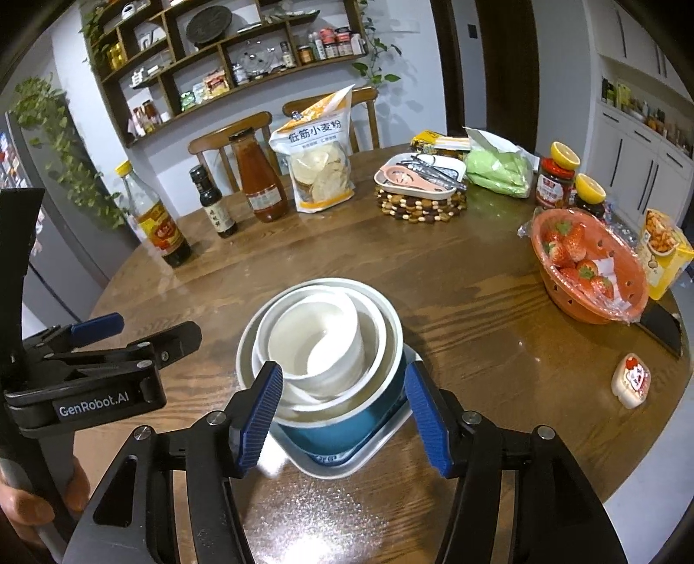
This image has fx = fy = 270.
camera-to-point 144,421 distance (centimetres) = 24.1
point 330,80 range from camera (centimetres) = 99.5
estimated depth of point 117,268 (centimetres) = 101.2
